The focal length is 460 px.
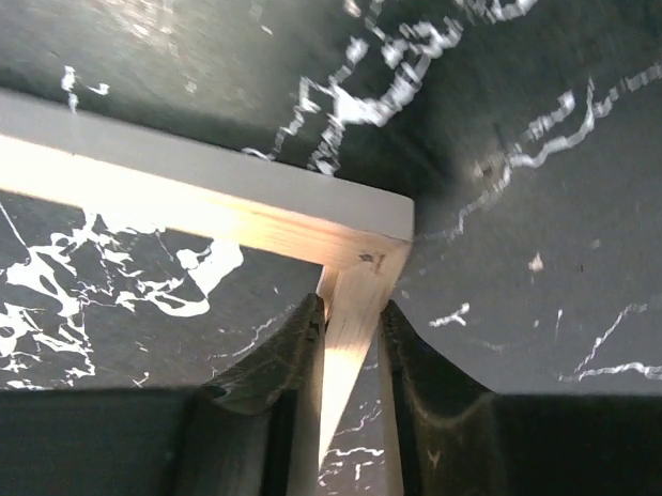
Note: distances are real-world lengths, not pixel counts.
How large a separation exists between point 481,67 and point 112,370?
0.19 meters

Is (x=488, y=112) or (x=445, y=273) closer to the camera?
(x=488, y=112)

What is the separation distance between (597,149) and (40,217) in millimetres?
168

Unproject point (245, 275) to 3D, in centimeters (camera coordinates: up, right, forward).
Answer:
(-0.9, -2.9, 16.0)

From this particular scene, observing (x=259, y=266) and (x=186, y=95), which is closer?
(x=186, y=95)

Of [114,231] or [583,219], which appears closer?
[583,219]

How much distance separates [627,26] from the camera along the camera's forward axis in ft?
0.32

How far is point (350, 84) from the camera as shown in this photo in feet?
0.37

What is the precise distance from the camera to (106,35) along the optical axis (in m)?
0.11

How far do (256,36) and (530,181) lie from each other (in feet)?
0.26

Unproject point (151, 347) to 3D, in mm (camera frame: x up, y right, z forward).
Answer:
(-41, -73, 193)

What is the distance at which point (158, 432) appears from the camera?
3.2cm

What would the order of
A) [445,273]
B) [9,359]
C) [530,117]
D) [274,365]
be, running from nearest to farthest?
[274,365], [530,117], [445,273], [9,359]

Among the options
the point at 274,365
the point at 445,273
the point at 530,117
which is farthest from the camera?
the point at 445,273

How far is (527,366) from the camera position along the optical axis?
17.2cm

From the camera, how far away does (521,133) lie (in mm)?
115

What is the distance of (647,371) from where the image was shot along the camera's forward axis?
16.7 centimetres

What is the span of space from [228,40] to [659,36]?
9.8cm

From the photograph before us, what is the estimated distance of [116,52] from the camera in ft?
0.38

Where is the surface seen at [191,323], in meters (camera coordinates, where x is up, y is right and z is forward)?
(-0.029, -0.053, 0.179)

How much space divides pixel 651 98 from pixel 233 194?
0.11 m

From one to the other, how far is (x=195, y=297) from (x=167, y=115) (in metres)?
0.07

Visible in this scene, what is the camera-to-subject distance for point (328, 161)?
0.419ft
